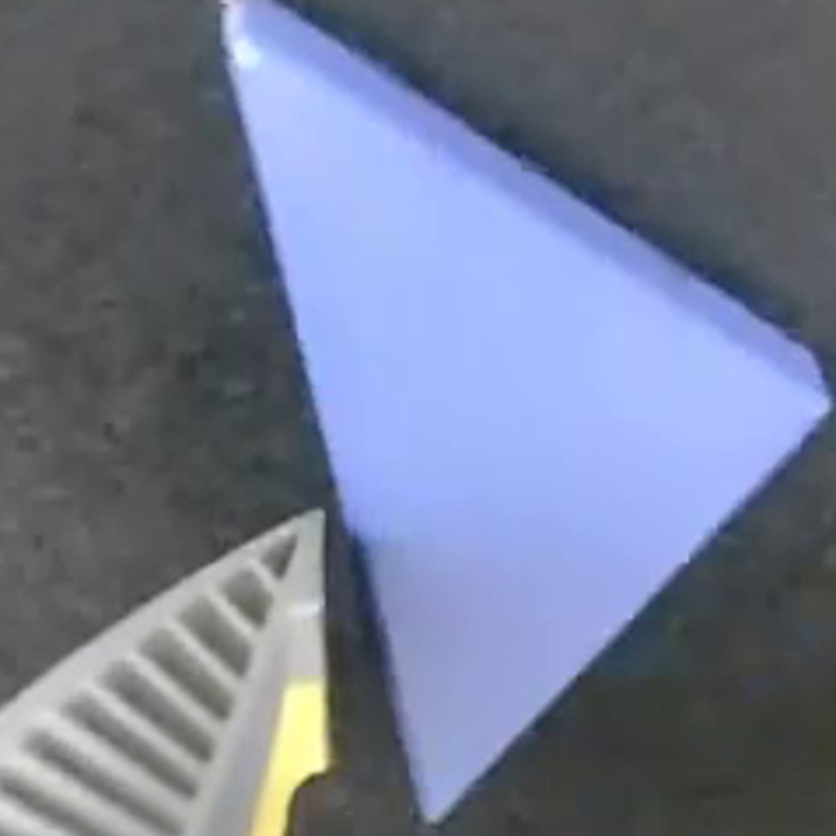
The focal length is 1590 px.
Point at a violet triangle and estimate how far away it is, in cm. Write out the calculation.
Location: (505, 376)
Endpoints: (315, 410), (738, 301)
Size in the image = √((738 - 315)² + (410 - 301)²) = 437 px
Real size ≈ 3.0 cm
Depth = focal length · real size / size in the image = 1590 · 3.0 / 437 = 10.9 cm
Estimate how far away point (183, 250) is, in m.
0.106
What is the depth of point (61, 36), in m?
0.100
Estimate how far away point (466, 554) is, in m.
0.115
